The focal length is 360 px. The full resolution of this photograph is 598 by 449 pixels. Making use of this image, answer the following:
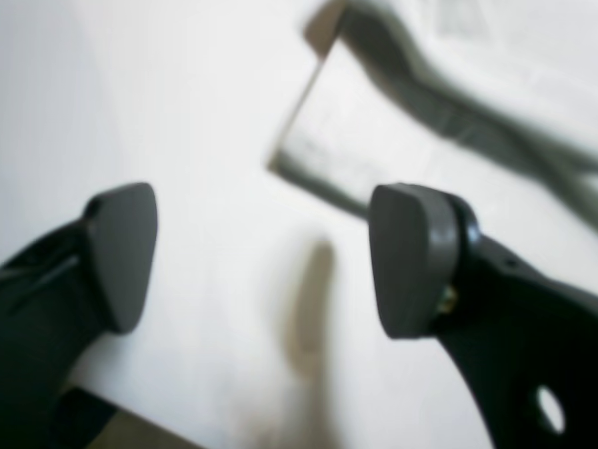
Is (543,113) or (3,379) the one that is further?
(543,113)

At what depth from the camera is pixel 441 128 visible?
15.3cm

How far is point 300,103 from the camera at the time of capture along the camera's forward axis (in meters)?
0.157

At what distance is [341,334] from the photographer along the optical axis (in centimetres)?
16.2

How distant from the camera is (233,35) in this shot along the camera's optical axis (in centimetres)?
15.7

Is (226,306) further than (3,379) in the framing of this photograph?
Yes

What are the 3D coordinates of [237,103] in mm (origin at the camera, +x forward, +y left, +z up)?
(159, 28, 54)

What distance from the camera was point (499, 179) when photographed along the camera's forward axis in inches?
5.99

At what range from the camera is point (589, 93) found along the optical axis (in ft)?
0.484

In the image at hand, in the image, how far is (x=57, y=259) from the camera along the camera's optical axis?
0.068m

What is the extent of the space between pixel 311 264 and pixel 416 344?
0.185 feet

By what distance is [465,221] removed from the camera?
0.075 meters

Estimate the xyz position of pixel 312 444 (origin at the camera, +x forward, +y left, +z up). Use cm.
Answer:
(16.7, -0.6, -10.2)

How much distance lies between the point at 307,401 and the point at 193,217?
0.326 ft

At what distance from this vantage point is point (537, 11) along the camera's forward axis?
0.148m

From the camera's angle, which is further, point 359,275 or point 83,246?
point 359,275

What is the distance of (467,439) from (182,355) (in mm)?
132

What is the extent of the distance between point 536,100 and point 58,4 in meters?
0.214

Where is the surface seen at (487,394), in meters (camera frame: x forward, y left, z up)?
(0.074, -0.037, -0.034)

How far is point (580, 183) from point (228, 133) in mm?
143

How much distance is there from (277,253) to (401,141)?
0.071 meters
